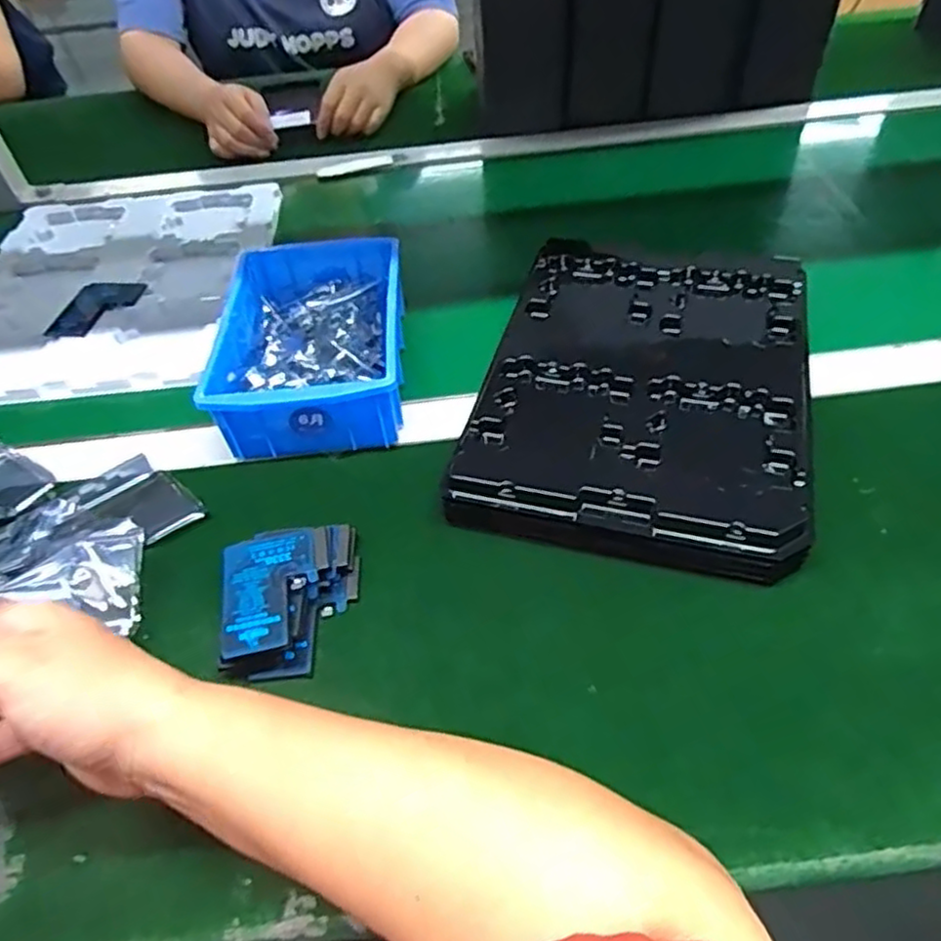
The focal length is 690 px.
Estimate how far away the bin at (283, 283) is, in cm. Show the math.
Edge pixels: (297, 243), (297, 456)
Physical span ≈ 16.3 cm
Span in the image = 456 - 243 = 213 px
Distance = focal length × physical span / span in the image = 690 × 16.3 / 213 = 52.8 cm
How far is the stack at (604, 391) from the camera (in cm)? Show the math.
Edge pixels: (443, 475), (814, 475)
Physical span ≈ 26.4 cm
Span in the image = 814 - 443 = 371 px
Distance = focal length × physical span / span in the image = 690 × 26.4 / 371 = 49.1 cm
